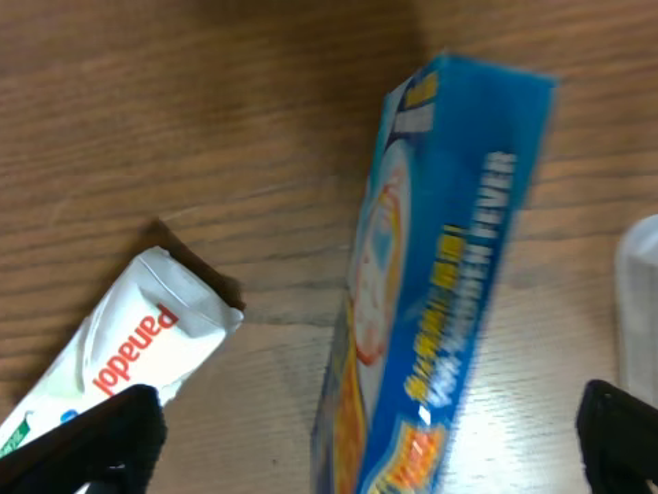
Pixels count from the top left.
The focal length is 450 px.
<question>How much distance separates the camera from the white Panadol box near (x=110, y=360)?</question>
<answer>19 centimetres.</answer>
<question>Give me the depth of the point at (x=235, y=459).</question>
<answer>23 centimetres.</answer>
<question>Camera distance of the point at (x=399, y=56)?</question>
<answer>18 centimetres.</answer>
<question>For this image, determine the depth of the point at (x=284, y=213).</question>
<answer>20 centimetres.</answer>
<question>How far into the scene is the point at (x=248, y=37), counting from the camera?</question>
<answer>18 centimetres.</answer>
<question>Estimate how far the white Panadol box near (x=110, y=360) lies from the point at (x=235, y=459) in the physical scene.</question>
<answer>9 centimetres.</answer>
